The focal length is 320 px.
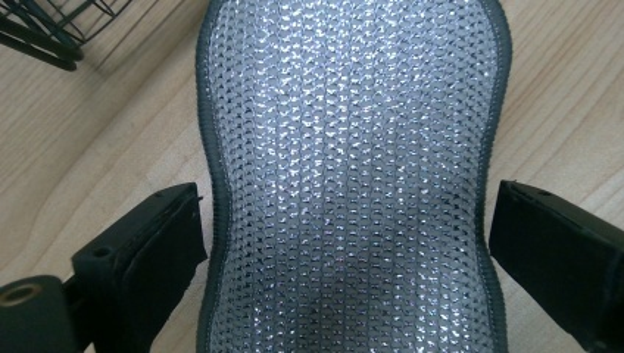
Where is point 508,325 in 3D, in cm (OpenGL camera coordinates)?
(7.0, -5.3, -11.2)

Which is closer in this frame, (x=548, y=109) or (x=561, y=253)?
(x=561, y=253)

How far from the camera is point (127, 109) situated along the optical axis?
0.116 m

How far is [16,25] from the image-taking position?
0.276 ft

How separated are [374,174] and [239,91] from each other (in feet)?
0.148

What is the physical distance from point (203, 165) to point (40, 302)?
0.068 metres

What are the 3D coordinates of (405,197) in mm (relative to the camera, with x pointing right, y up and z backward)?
(27, -6, -94)

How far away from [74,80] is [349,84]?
4.05 inches

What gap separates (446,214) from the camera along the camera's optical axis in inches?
3.77

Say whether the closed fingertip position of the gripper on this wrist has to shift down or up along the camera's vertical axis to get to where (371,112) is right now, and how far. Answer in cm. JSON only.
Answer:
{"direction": "up", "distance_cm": 2.6}

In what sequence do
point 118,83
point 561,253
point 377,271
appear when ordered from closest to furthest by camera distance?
point 561,253 → point 377,271 → point 118,83

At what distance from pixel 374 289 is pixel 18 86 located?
0.146m

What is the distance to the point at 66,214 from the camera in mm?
119

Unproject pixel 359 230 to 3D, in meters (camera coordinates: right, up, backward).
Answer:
(0.012, -0.014, -0.081)

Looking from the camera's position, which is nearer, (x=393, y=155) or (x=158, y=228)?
(x=158, y=228)

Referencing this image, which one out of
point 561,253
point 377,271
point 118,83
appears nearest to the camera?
point 561,253

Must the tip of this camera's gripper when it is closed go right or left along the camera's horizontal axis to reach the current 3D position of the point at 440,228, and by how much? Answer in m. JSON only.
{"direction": "right", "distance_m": 0.029}

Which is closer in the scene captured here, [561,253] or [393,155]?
[561,253]

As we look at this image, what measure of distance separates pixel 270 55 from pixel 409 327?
9.0 cm

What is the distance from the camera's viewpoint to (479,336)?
0.093 meters

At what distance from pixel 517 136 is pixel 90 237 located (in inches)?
6.25

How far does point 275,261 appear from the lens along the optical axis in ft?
0.266

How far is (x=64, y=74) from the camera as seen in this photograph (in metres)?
0.117

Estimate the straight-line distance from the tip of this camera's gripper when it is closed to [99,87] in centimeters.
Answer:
9.7

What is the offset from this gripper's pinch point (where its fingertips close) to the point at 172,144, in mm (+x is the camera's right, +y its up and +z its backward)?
(-61, 19, -3)

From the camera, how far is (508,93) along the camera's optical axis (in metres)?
0.109

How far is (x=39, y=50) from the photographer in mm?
93
